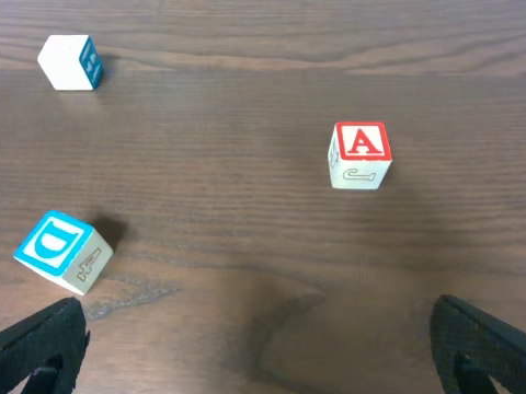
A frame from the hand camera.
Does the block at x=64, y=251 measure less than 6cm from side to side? Yes.
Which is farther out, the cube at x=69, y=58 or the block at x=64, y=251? The cube.
